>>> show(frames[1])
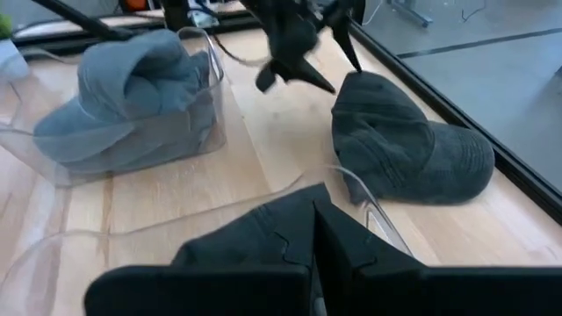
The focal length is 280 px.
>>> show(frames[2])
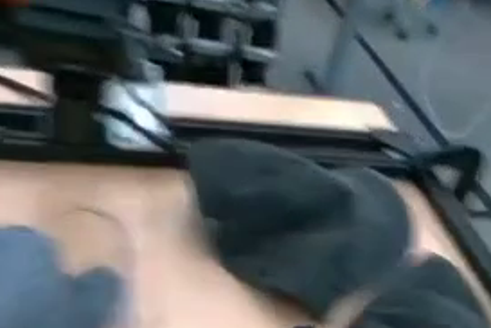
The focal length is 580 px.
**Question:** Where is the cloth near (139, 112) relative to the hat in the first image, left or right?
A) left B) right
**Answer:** A

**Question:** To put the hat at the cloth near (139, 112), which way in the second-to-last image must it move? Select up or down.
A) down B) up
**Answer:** B

